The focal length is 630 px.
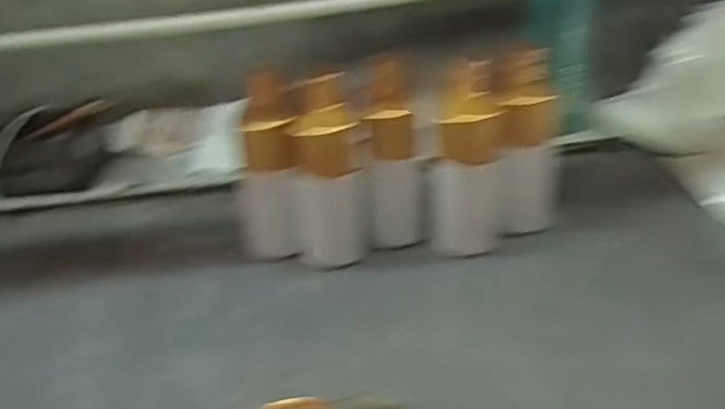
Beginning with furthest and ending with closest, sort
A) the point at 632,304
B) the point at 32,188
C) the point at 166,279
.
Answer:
the point at 32,188
the point at 166,279
the point at 632,304

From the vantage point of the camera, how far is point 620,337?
1.679ft

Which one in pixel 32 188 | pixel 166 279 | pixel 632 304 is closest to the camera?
pixel 632 304

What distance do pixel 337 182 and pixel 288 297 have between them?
11.0cm

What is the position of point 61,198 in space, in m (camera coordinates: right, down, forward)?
(-0.340, -0.007, 0.699)

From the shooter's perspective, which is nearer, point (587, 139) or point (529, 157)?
point (529, 157)

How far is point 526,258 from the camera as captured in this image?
1.953 ft

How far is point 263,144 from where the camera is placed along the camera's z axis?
54.6 centimetres

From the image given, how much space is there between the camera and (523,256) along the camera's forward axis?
0.597m

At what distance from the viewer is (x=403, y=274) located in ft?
1.919

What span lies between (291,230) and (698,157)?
0.432m

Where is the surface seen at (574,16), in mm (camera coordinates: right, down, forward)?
(235, -209, 710)

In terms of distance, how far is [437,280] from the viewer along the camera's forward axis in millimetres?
574

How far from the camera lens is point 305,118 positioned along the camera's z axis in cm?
54.9

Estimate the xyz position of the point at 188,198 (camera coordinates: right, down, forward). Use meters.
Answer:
(-0.213, -0.007, 0.764)

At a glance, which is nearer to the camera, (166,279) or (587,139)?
(166,279)

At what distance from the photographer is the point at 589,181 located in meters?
0.913

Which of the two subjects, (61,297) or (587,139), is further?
(587,139)

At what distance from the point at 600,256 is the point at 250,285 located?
318 millimetres

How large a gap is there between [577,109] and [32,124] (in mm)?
629

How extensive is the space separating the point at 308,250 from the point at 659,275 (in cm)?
30.3

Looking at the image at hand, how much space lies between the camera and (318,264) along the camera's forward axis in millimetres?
589

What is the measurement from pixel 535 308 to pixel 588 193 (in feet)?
1.261
